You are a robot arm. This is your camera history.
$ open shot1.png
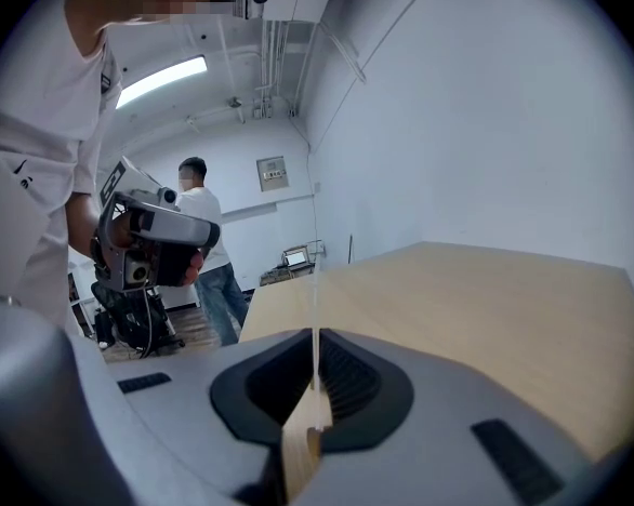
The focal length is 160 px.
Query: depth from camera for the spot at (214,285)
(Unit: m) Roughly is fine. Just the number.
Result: 1.0
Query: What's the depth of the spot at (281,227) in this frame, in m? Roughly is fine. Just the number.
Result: 2.7
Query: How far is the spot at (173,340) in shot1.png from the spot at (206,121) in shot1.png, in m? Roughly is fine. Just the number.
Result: 3.3
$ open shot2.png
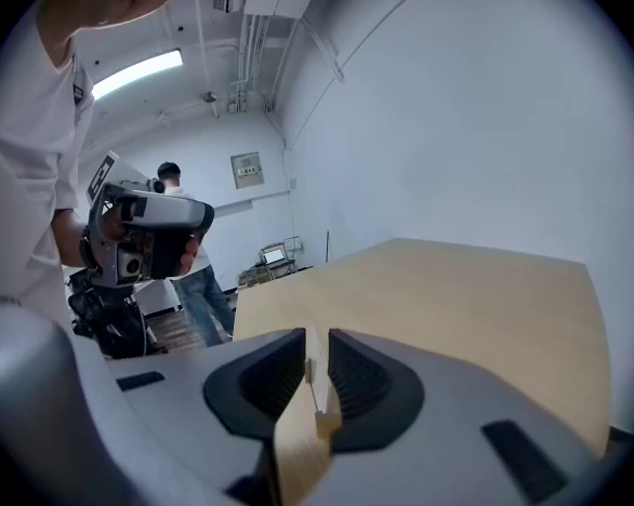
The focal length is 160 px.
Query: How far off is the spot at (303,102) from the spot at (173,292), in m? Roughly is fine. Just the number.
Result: 3.4
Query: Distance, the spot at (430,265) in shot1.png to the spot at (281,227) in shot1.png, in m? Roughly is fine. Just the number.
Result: 2.4
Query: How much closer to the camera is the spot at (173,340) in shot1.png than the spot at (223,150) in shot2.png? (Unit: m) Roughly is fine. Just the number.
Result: 0.6
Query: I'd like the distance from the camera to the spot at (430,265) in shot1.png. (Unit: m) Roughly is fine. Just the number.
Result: 0.5
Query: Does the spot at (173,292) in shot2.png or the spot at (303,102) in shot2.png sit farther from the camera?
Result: spot at (173,292) in shot2.png
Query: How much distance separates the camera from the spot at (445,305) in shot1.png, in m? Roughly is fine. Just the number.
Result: 0.3
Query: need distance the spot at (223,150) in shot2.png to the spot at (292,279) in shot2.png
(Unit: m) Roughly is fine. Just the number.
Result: 2.6
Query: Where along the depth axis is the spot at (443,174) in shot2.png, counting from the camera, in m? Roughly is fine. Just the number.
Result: 0.6
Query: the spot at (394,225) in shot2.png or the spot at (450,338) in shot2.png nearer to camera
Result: spot at (450,338) in shot2.png
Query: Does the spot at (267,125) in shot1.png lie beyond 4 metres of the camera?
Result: no
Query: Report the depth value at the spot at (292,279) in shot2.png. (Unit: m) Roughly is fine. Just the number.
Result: 0.7
